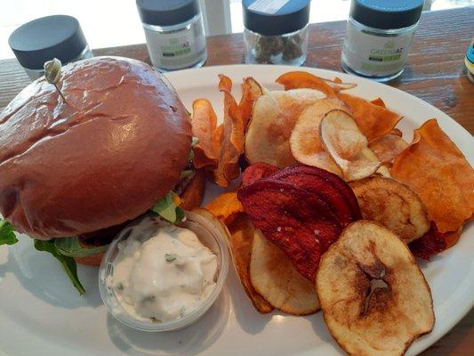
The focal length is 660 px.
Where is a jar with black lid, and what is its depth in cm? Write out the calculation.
Pixel: (48, 43)
Edge pixels: (12, 50), (84, 36)
Size in the image = sqrt((84 - 12)^2 + (50 - 36)^2) = 73 px
True size: about 4.9 cm
Depth = focal length * true size / size in the image = 660 * 4.9 / 73 = 44.3 cm
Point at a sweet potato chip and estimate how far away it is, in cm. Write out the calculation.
Pixel: (437, 176)
Edge pixels: (416, 130), (461, 227)
Size in the image = sqrt((461 - 416)^2 + (227 - 130)^2) = 107 px
True size: about 5.8 cm
Depth = focal length * true size / size in the image = 660 * 5.8 / 107 = 35.8 cm
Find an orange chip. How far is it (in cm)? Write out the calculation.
Pixel: (229, 137)
Edge pixels: (226, 186), (229, 78)
Size in the image = sqrt((229 - 226)^2 + (186 - 78)^2) = 108 px
True size: about 6.1 cm
Depth = focal length * true size / size in the image = 660 * 6.1 / 108 = 37.3 cm
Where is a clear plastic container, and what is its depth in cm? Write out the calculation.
Pixel: (188, 319)
Edge pixels: (108, 310), (226, 246)
Size in the image = sqrt((226 - 108)^2 + (310 - 246)^2) = 134 px
True size: about 6.9 cm
Depth = focal length * true size / size in the image = 660 * 6.9 / 134 = 34.0 cm
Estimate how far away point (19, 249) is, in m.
0.38
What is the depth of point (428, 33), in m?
0.52
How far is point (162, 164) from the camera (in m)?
0.33
